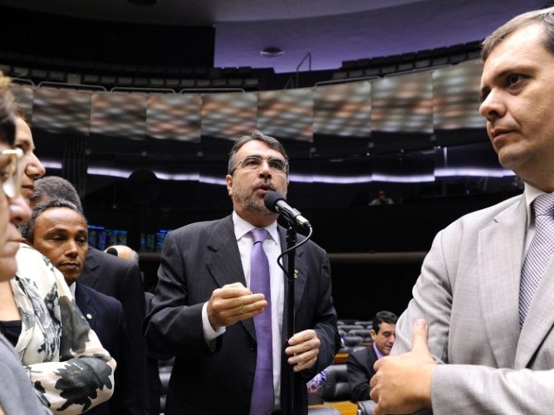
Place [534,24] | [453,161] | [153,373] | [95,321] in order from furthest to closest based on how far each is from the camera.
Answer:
[453,161], [153,373], [95,321], [534,24]

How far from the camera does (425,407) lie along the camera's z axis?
52.7 inches

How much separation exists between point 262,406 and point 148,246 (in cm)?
1231

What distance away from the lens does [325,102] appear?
1286 centimetres

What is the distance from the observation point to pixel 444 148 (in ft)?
43.0

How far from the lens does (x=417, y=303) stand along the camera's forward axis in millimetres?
1613

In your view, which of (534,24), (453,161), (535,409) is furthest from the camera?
(453,161)

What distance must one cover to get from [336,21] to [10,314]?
13391mm

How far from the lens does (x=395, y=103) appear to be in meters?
12.4

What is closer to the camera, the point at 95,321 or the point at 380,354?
the point at 95,321

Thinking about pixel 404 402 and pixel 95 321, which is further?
pixel 95 321

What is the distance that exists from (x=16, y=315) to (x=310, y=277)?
56.1 inches

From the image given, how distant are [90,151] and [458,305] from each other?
13.4 meters

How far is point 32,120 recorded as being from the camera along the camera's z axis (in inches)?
508

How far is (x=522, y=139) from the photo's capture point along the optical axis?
1.44 meters

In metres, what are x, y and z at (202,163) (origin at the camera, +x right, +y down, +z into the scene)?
(-1.74, -1.02, 14.98)

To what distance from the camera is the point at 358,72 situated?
14004 mm

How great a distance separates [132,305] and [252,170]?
1190mm

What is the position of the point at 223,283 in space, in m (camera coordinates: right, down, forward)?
(-0.21, 0.30, 2.50)

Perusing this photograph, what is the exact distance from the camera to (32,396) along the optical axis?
100cm

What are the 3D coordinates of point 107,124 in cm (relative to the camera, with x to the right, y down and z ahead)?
(-357, -176, 1348)

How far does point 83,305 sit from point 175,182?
12.4m

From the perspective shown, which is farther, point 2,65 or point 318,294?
point 2,65
